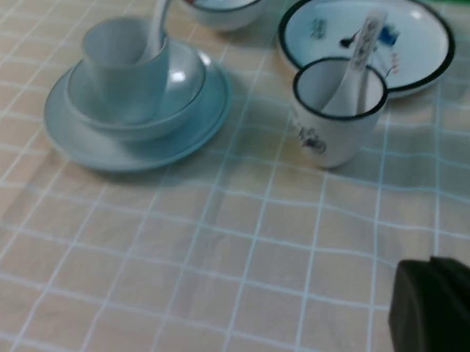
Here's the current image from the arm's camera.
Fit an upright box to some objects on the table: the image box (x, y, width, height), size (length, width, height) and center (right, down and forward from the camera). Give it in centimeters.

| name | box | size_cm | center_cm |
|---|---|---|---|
| white cup with black rim | [292, 57, 96, 111] | [7.6, 7.4, 7.5] | [8.7, -4.8, 41.3] |

